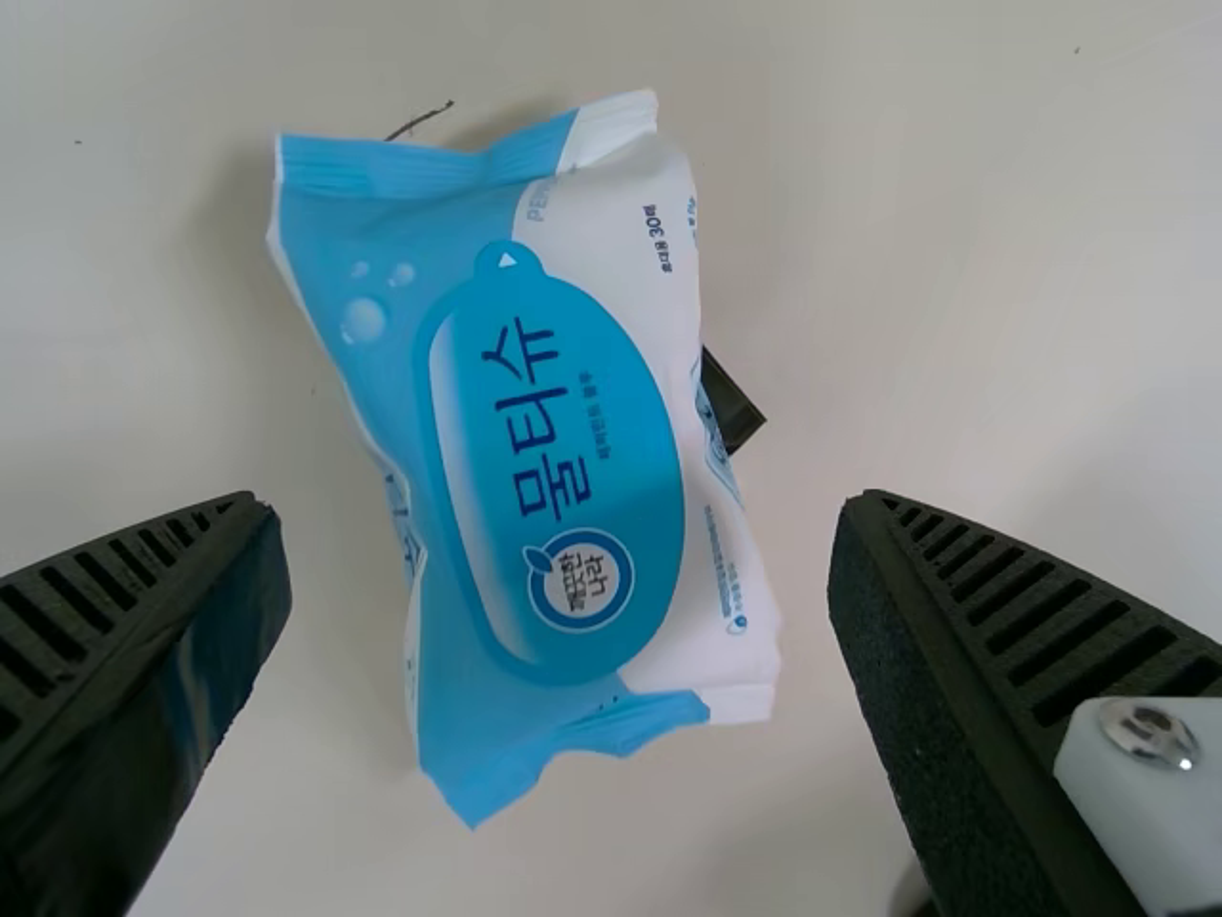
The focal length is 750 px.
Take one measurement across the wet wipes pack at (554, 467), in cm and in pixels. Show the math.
Actual span ≈ 13.5 cm
Edge pixels: (463, 153), (636, 747)
Span in the image = √((636 - 463)² + (747 - 153)²) = 619 px
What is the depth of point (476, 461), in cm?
13.3
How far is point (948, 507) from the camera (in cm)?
20.8
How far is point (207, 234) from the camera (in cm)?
17.1
